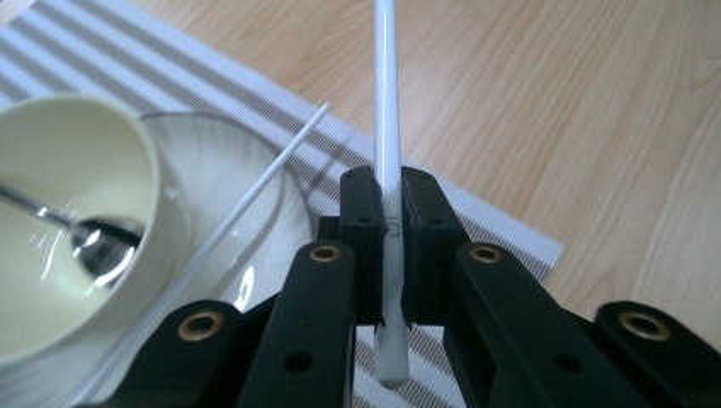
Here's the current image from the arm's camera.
- Please identify which of the metal spoon near (102, 242) and the white plate near (255, 213) is nearest the camera.
- The metal spoon
- please estimate depth for the point at (150, 121)
- 217 millimetres
- What distance separates the point at (509, 153) from the point at (286, 169)?
- 135 millimetres
- Tell me the distance between the camera and the point at (677, 118).
- 229 millimetres
- How far off is the point at (546, 46) from whoever took this picture?
- 255 millimetres
- Next: the point at (136, 22) or the point at (510, 150), which is closer to the camera?
- The point at (510, 150)
- Where along the depth axis is the point at (286, 169), counting from the camera?
- 198 millimetres
- How far are the metal spoon near (102, 242) and the point at (546, 46) from each other?
- 297 millimetres
